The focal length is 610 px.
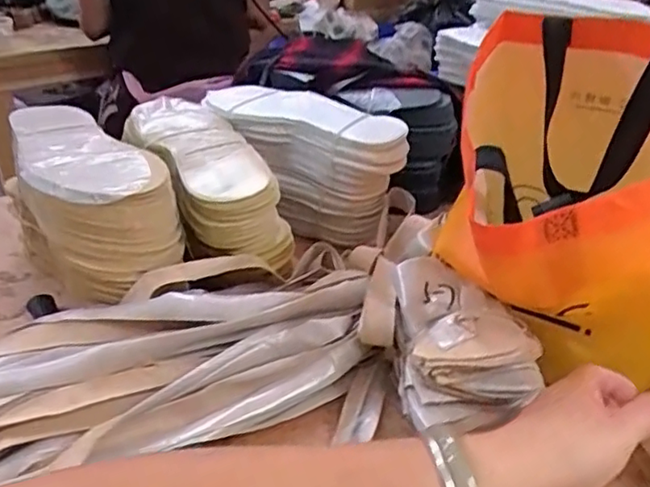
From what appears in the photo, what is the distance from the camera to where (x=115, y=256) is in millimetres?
524

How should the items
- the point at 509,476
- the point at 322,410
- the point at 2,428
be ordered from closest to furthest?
the point at 509,476, the point at 2,428, the point at 322,410

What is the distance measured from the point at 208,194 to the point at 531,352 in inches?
11.83

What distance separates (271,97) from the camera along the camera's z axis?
753 millimetres

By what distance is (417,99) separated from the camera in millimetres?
735

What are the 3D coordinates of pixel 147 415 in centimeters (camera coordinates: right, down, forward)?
(-12.9, 12.5, 44.3)

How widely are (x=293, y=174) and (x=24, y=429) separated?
1.253 feet

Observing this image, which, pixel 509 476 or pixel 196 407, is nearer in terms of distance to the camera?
pixel 509 476

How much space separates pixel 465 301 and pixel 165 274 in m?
0.25

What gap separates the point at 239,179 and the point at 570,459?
35.1 cm

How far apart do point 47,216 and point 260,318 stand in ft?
0.64

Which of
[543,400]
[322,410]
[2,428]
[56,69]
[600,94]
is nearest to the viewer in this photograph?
[543,400]

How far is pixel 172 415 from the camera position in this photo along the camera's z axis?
45.0 centimetres

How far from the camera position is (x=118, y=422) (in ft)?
1.43

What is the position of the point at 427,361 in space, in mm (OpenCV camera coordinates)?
(77, 88, 458)

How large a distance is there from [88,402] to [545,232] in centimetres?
33.6

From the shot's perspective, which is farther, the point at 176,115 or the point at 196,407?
the point at 176,115

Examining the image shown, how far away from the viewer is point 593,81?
55.7 cm

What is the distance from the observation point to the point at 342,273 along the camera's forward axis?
23.13 inches

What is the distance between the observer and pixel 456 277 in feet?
1.71

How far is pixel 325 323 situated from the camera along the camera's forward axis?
0.52 meters

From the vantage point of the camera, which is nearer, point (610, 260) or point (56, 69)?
point (610, 260)

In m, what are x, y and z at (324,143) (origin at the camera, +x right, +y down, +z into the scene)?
(0.000, -0.109, 0.668)
